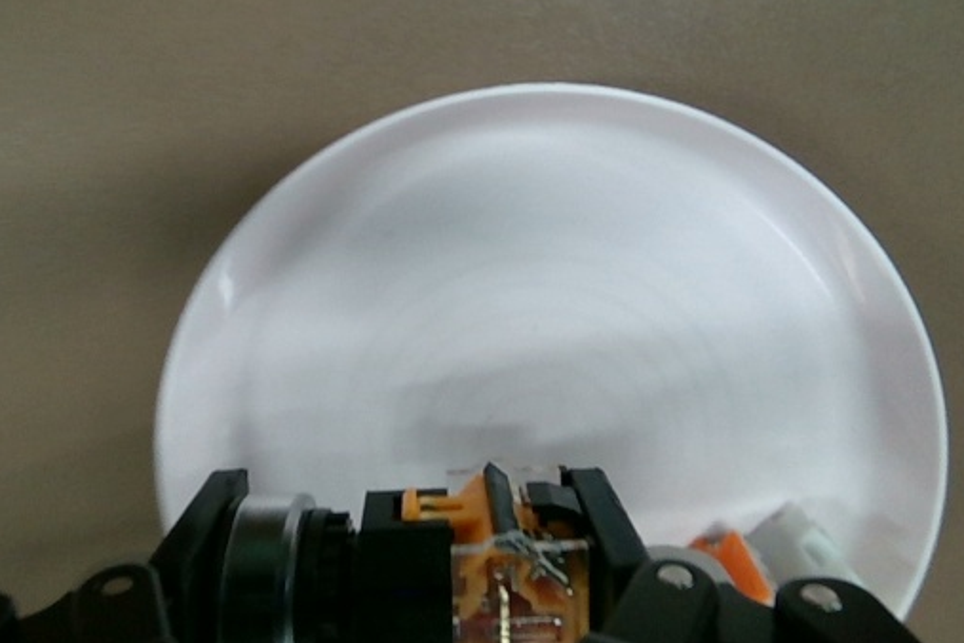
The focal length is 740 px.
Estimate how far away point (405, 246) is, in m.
0.182
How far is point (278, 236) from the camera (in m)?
0.175
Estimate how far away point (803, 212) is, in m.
0.170
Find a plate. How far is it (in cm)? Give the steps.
Location: (518, 272)
Edges: (198, 282), (937, 374)
Apparent size = sqrt((937 - 198)**2 + (374 - 282)**2) = 745 px
True size ~ 17.3 cm
Depth = focal length * true size / apparent size = 740 * 17.3 / 745 = 17.2 cm
